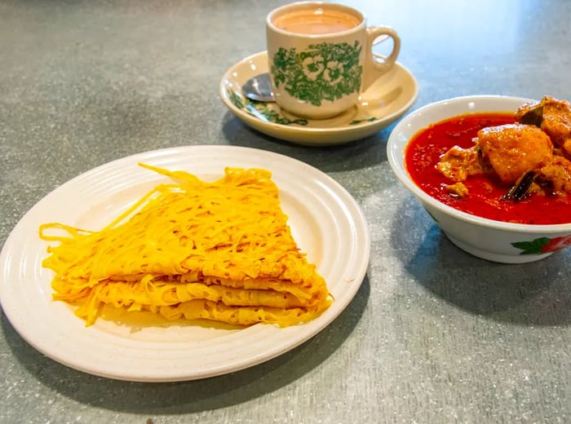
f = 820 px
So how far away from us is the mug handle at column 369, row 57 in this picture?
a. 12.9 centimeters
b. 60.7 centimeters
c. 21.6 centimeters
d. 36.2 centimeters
b.
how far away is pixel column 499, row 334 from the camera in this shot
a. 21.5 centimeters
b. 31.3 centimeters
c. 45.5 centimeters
c.
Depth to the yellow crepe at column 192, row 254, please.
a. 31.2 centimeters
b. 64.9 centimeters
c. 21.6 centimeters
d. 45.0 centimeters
d.
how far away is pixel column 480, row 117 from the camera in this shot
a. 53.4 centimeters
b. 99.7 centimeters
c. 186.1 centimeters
a.
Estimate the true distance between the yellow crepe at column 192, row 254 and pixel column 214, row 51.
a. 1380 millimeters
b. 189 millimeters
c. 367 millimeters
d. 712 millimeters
c.
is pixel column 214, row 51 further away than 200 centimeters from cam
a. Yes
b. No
b.
